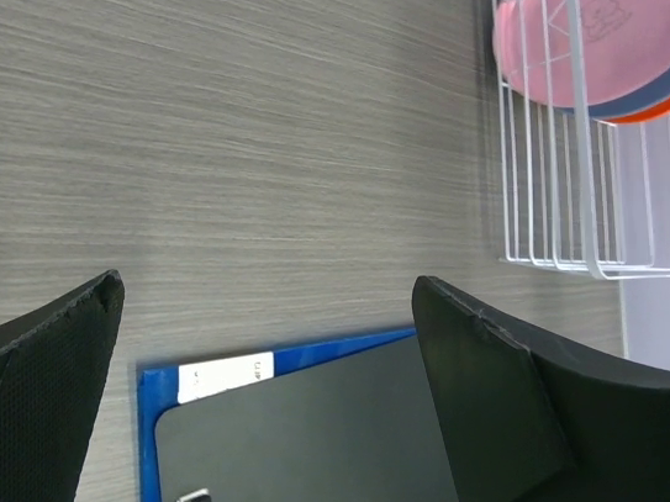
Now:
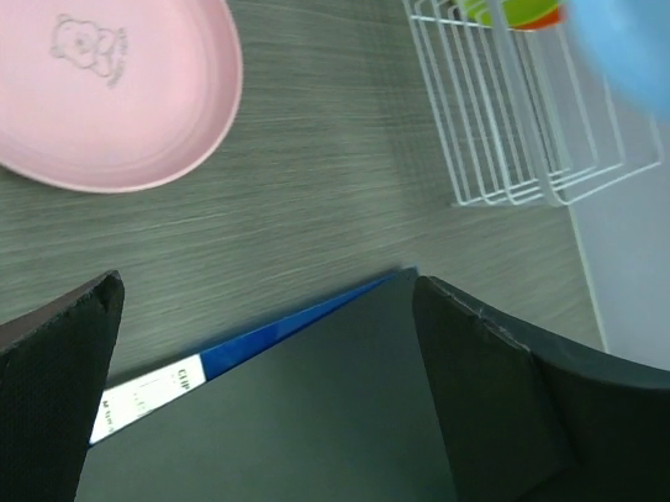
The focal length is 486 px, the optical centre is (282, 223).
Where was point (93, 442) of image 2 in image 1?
[180, 404]
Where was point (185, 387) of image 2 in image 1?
[257, 377]
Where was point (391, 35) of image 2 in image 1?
[482, 109]
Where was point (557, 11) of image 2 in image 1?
[642, 115]
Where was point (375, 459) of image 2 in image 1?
[396, 484]
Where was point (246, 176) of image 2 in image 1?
[336, 212]
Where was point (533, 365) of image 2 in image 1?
on the gripper
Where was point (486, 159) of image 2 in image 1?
[548, 237]
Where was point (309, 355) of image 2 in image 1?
[359, 376]
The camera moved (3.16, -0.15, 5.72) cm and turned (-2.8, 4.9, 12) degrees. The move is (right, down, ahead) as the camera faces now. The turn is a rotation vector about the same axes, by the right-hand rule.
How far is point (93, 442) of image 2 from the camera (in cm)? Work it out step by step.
In image 1: (180, 404)
Lens distortion: small
Without the rotation = (180, 404) rotated by (2.8, -4.9, -12) degrees = (176, 402)
Disparity in x = 176 - 93 = 83 px
Pixels from centre = 176 - 282 = -106 px
Depth = (focal length · move right - pixels from centre · move ahead) / disparity = (486 · 3.16 - (-106) · 5.72) / 83 = (1535.76 - (-606.32)) / 83 = 2142.08 / 83 = 25.8 cm
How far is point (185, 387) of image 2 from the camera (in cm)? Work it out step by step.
In image 1: (257, 377)
Lens distortion: small
Without the rotation = (257, 377) rotated by (2.8, -4.9, -12) degrees = (246, 358)
Disparity in x = 246 - 185 = 61 px
Pixels from centre = 246 - 282 = -36 px
Depth = (focal length · move right - pixels from centre · move ahead) / disparity = (486 · 3.16 - (-36) · 5.72) / 61 = (1535.76 - (-205.92)) / 61 = 1741.68 / 61 = 28.6 cm
